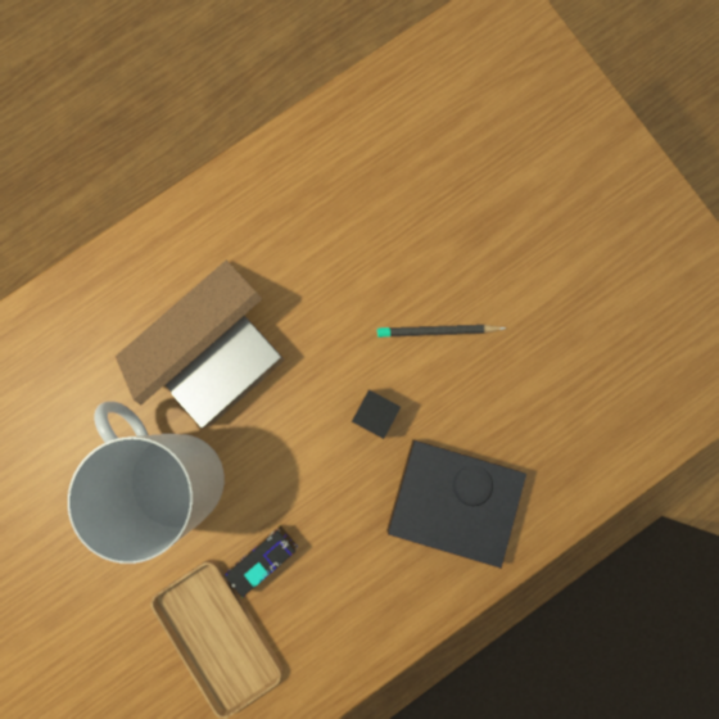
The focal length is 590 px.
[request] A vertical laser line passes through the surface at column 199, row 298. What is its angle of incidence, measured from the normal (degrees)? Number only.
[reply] 42
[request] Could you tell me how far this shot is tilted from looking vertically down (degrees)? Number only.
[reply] 5
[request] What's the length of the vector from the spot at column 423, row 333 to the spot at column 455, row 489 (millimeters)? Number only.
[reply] 150
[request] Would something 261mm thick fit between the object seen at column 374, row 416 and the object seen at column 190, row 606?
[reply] No.
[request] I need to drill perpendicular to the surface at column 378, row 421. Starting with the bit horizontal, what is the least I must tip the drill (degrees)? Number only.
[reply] 90
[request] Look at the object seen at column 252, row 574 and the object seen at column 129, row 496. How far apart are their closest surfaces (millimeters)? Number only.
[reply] 50
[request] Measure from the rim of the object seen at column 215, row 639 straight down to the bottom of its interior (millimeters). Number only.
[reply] 12
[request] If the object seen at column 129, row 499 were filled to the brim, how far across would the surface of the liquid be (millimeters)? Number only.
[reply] 91
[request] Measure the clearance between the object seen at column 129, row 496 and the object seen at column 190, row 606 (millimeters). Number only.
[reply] 35
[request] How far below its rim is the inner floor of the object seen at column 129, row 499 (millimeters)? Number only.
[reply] 117
